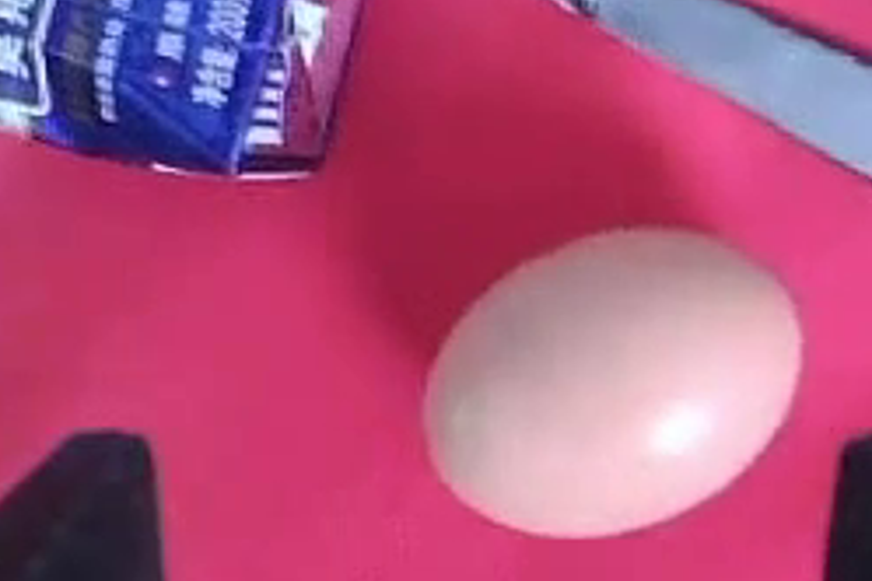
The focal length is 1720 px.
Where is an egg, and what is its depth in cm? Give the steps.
Location: (621, 372)
Edges: (439, 470), (790, 295)
Apparent size = sqrt((790 - 439)^2 + (470 - 295)^2) = 392 px
Real size ≈ 5.8 cm
Depth = focal length * real size / apparent size = 1720 * 5.8 / 392 = 25.4 cm
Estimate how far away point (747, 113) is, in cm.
27.9
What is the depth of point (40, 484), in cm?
10.5
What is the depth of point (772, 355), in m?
0.249
